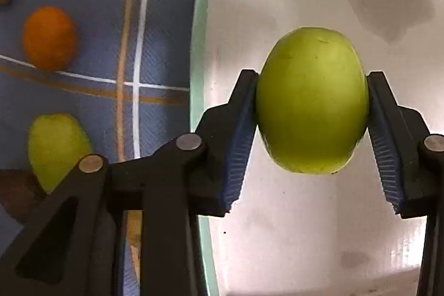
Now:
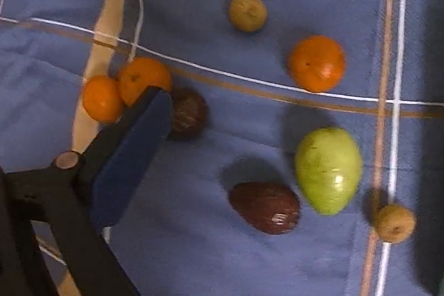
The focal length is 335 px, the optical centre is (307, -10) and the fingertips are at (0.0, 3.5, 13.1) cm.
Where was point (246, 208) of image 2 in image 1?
[5, 198]
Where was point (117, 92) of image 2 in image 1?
out of view
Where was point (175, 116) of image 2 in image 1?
out of view
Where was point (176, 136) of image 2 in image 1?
out of view
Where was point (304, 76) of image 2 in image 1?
[31, 54]
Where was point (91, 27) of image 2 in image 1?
out of view
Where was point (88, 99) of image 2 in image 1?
out of view
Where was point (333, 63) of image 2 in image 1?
[55, 38]
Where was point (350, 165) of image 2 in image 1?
[67, 156]
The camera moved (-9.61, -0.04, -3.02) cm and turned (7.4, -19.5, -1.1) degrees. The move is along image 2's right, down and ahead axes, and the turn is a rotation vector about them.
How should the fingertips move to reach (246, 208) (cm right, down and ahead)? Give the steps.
Match in image 1: (5, 198)
Lens distortion: too large to triangulate
Estimated depth ≈ 16.2 cm
Right of the camera ≈ -3.5 cm
Down from the camera ≈ 12.6 cm
Offset = (right, down, depth) − fingertips = (-3.5, 12.6, 16.2) − (0.0, 3.5, 13.1) = (-3.5, 9.1, 3.1) cm
Between the fingers? no
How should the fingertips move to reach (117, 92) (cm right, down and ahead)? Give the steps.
Match in image 1: out of view, so can't triangulate
Estimated depth ≈ 20.6 cm
Right of the camera ≈ -13.7 cm
Down from the camera ≈ 7.4 cm
Offset = (right, down, depth) − fingertips = (-13.7, 7.4, 20.6) − (0.0, 3.5, 13.1) = (-13.7, 3.9, 7.5) cm
Between the fingers? no
